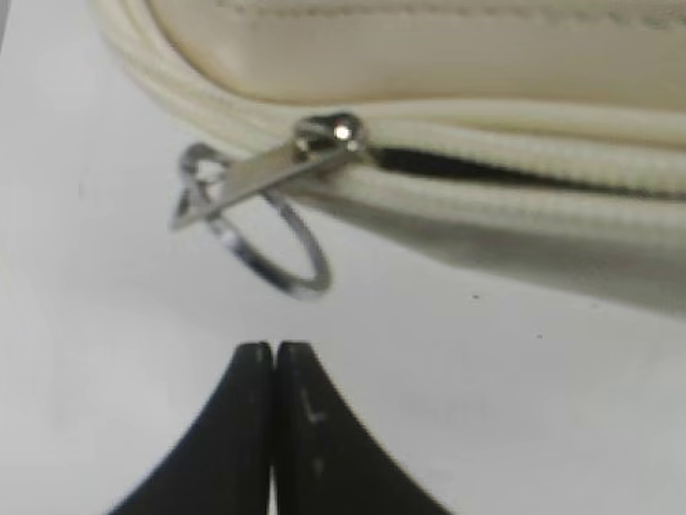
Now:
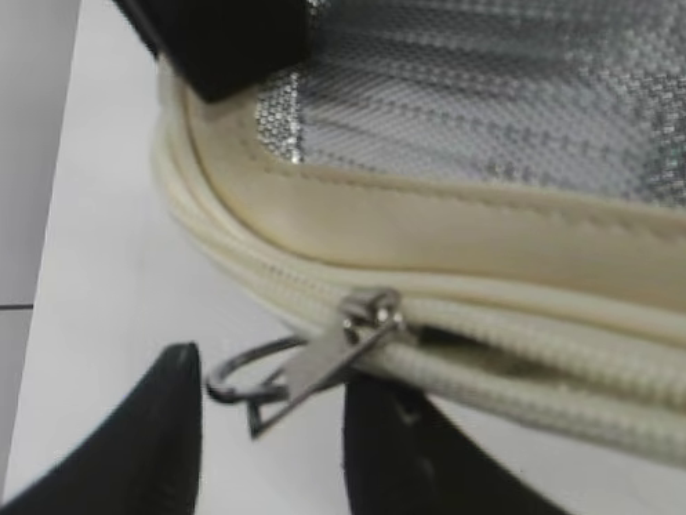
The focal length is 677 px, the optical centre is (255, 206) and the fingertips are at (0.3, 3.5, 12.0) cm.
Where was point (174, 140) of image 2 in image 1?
out of view
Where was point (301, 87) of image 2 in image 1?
out of view
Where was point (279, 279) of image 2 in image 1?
[228, 112]
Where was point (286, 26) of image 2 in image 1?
out of view
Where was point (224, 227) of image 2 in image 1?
[169, 60]
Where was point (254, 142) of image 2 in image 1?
out of view
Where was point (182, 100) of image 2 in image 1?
out of view
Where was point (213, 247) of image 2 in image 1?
[155, 79]
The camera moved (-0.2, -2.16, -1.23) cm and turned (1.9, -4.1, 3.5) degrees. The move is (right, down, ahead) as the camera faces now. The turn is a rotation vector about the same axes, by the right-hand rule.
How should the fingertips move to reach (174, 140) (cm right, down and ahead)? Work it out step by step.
In image 1: out of view, so can't triangulate
Depth by eye: about 12.1 cm
Right of the camera = (x - centre x) * depth / focal length = (174 - 255) * 12.1 / 677 = -1.4 cm
Down from the camera = (y - centre y) * depth / focal length = (140 - 206) * 12.1 / 677 = -1.2 cm
From the fingertips = (right, down, depth) - fingertips = (-1.4, -1.2, 12.1) - (0.3, 3.5, 12.0) = (-1.7, -4.7, 0.1) cm
Would closing now pinch that exact spot? no
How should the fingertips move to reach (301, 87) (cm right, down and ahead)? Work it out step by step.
In image 1: out of view, so can't triangulate
Depth by eye: about 11.4 cm
Right of the camera = (x - centre x) * depth / focal length = (301 - 255) * 11.4 / 677 = 0.8 cm
Down from the camera = (y - centre y) * depth / focal length = (87 - 206) * 11.4 / 677 = -2.0 cm
From the fingertips = (right, down, depth) - fingertips = (0.8, -2.0, 11.4) - (0.3, 3.5, 12.0) = (0.5, -5.5, -0.6) cm
Would closing now pinch that exact spot? no
